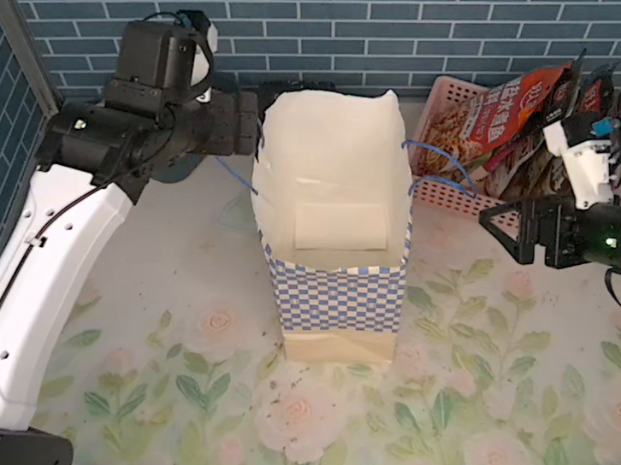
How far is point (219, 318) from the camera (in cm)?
94.5
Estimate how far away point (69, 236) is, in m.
0.45
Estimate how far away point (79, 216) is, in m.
0.46
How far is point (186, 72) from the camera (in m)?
0.56
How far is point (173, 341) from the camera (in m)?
0.93
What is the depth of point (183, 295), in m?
0.98
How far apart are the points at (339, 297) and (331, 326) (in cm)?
8.1
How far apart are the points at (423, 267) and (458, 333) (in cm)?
11.8
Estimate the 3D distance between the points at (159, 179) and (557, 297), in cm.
68.7
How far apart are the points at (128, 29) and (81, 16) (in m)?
0.67
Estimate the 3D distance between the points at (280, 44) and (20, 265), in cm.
80.2
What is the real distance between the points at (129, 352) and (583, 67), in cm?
79.6
